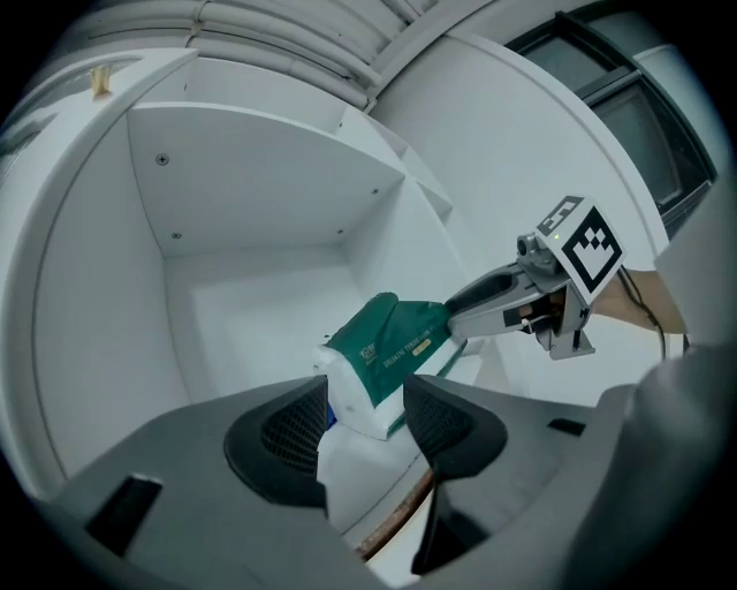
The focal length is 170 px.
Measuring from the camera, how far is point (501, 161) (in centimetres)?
53.2

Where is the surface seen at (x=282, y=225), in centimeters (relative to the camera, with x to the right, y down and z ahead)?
(-15.1, -11.9, 27.9)

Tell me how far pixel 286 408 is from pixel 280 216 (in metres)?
0.29

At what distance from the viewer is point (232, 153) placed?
125 millimetres

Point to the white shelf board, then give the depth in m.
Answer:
(243,311), 0.254 m

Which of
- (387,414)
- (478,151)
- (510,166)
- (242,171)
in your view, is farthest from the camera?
(478,151)

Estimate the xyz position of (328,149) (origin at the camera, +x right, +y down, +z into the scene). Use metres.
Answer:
(-0.049, -0.179, 0.178)

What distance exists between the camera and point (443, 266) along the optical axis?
0.931ft

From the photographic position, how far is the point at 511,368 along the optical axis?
0.45 meters

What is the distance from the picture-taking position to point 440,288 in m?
0.30

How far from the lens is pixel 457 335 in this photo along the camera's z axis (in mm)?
186

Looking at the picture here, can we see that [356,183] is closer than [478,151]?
Yes

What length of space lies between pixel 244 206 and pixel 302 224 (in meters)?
0.11

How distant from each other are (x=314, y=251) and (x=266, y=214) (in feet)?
0.51

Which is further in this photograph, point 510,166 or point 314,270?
point 510,166

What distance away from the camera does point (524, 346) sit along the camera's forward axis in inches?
16.54

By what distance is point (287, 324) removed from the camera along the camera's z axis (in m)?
0.30

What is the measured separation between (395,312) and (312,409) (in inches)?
3.82
